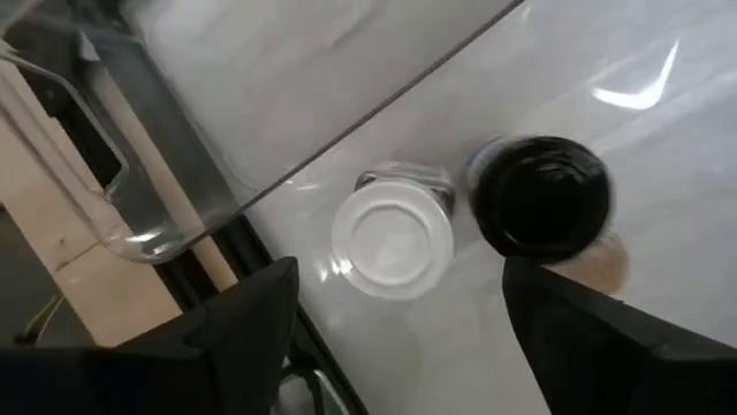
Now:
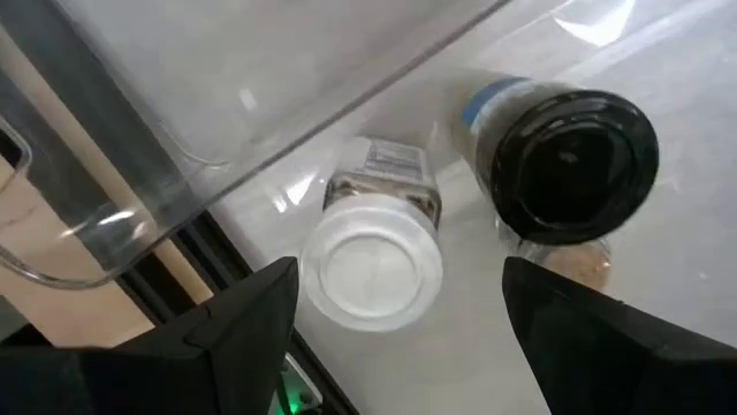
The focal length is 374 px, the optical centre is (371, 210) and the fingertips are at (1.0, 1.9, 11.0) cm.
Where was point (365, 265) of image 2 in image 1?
[386, 233]
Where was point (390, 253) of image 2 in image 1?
[408, 223]
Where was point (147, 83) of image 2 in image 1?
[219, 126]
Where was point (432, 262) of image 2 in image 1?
[445, 237]
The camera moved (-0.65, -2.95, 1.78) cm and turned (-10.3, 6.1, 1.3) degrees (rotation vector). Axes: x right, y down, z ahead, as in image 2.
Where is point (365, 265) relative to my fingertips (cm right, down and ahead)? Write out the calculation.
Same point in image 1: (386, 233)
Lens distortion: small
With the camera's turn undone = (386, 233) rotated by (10.3, -6.1, -1.3) degrees = (346, 166)
Parallax in y = 166 - 265 = -99 px
Pixels from centre = 166 - 210 = -44 px
Depth = (focal length * move down - pixels from centre * move ahead) / parallax = (374 * (-2.95) - (-44) * 1.78) / (-99) = (-1103.3 - (-78.32)) / (-99) = -1024.98 / (-99) = 10.4 cm
Right of the camera = (x - centre x) * depth / focal length = (365 - 371) * 10.4 / 374 = -0.2 cm
Down from the camera = (y - centre y) * depth / focal length = (265 - 210) * 10.4 / 374 = 1.5 cm
Offset = (right, down, depth) - fingertips = (-0.2, 1.5, 10.4) - (1.0, 1.9, 11.0) = (-1.2, -0.4, -0.6) cm
If I closed now, would that point be between the fingertips? yes
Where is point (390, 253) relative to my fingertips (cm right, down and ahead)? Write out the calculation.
Same point in image 1: (408, 223)
Lens distortion: small
With the camera's turn undone = (408, 223) rotated by (10.3, -6.1, -1.3) degrees = (368, 155)
Parallax in y = 155 - 253 = -98 px
Pixels from centre = 155 - 210 = -55 px
Depth = (focal length * move down - pixels from centre * move ahead) / parallax = (374 * (-2.95) - (-55) * 1.78) / (-98) = (-1103.3 - (-97.9)) / (-98) = -1005.4 / (-98) = 10.3 cm
Right of the camera = (x - centre x) * depth / focal length = (390 - 371) * 10.3 / 374 = 0.5 cm
Down from the camera = (y - centre y) * depth / focal length = (253 - 210) * 10.3 / 374 = 1.2 cm
Offset = (right, down, depth) - fingertips = (0.5, 1.2, 10.3) - (1.0, 1.9, 11.0) = (-0.5, -0.7, -0.7) cm
If I closed now, would that point be between the fingertips? yes
